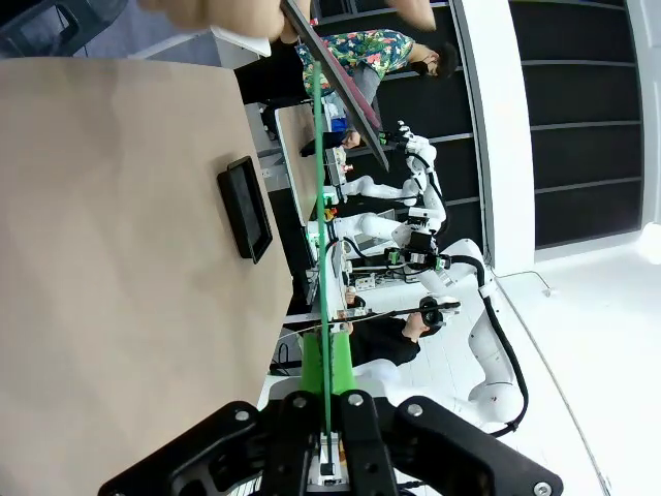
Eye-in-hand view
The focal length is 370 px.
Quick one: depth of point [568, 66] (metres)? About 3.743 m
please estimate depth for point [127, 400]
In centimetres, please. About 31.5 cm
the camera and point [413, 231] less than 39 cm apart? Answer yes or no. No
